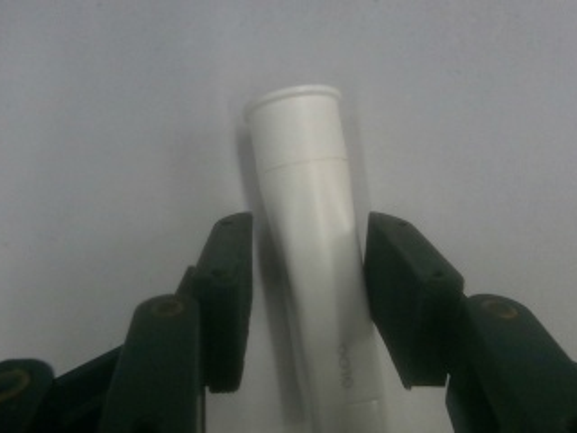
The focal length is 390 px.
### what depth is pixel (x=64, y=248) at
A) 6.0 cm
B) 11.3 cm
B

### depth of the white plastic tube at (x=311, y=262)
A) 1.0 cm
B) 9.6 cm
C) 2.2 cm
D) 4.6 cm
B

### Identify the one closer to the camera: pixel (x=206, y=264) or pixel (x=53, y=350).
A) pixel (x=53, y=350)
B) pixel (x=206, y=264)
B

